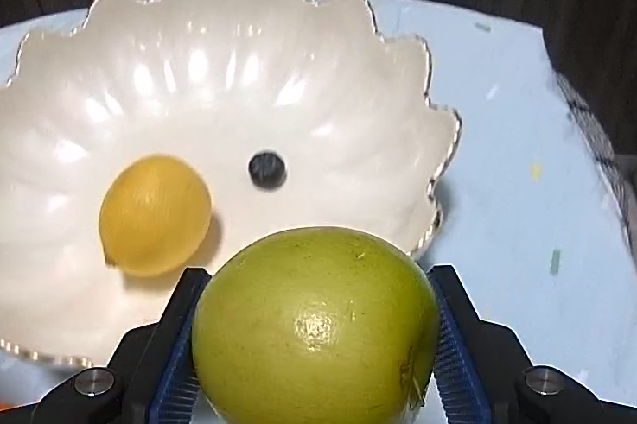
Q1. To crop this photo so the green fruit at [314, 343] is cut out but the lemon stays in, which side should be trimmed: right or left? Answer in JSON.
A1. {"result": "right"}

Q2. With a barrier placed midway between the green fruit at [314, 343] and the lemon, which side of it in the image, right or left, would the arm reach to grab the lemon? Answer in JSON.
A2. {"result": "left"}

